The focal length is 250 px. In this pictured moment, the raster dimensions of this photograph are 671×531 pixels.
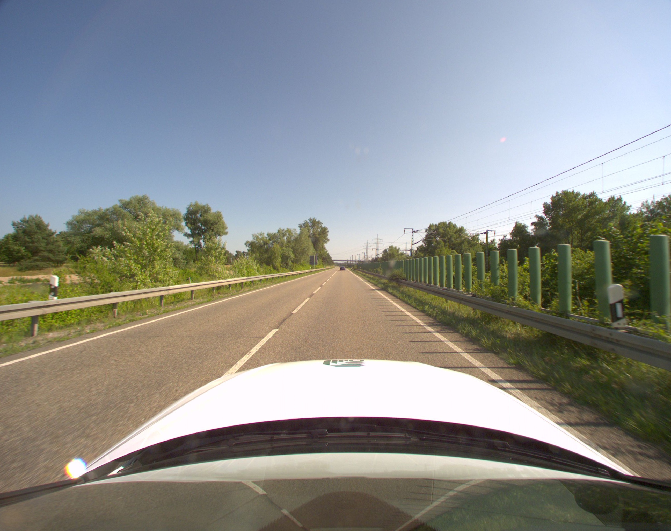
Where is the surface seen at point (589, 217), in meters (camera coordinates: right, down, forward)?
(58.15, -10.74, 58.53)

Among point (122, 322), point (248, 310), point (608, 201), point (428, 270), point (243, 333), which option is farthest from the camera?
point (608, 201)

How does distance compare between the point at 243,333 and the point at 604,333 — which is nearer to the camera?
the point at 604,333

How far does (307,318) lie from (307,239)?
58911 millimetres

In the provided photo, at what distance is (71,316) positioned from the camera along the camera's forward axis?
802 cm

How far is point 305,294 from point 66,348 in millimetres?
9385

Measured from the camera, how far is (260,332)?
568 centimetres

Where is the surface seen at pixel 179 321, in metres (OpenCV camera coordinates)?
(-4.53, 1.60, 7.07)

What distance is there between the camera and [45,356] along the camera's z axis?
4306 mm

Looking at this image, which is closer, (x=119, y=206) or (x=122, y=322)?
(x=122, y=322)

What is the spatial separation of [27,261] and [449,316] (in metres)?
88.4

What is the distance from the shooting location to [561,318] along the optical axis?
4.49m

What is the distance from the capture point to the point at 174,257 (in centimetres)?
1302

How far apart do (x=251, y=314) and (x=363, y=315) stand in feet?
11.7

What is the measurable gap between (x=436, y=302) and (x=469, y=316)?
8.78ft

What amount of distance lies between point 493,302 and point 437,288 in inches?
134

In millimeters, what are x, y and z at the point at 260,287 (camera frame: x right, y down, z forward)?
(-5741, 1638, 18002)

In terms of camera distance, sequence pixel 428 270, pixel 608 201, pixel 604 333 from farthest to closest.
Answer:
pixel 608 201 > pixel 428 270 > pixel 604 333

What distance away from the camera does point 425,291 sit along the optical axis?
35.0 ft

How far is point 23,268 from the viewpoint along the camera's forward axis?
55650 millimetres

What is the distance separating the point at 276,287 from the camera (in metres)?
17.6

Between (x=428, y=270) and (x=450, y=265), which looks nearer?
(x=450, y=265)

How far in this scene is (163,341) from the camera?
5.10 m
